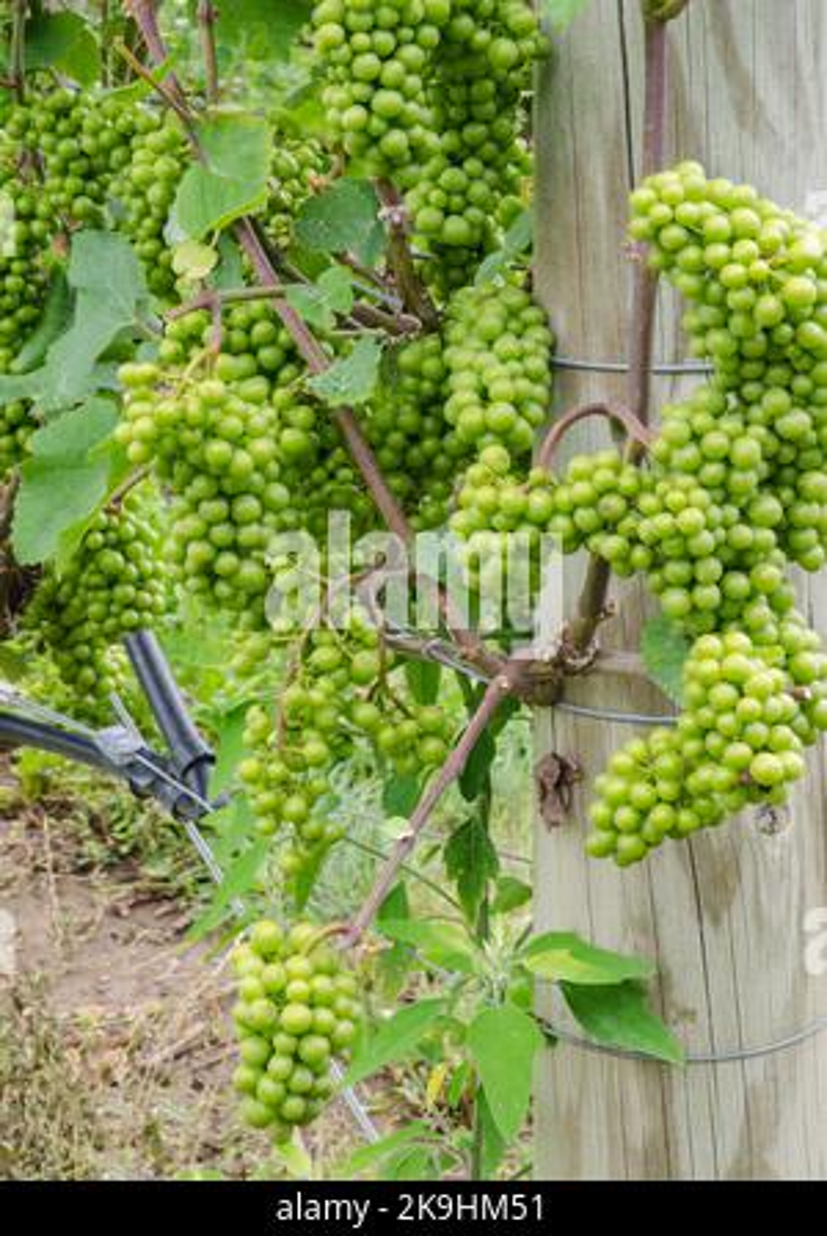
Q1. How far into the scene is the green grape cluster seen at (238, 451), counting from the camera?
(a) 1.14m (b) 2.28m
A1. a

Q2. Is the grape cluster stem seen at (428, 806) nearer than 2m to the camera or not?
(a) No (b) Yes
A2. b

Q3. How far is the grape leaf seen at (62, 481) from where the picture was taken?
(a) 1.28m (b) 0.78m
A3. a

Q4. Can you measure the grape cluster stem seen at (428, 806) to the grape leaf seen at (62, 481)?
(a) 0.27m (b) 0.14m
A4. a

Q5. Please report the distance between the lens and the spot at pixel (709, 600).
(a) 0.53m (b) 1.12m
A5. b

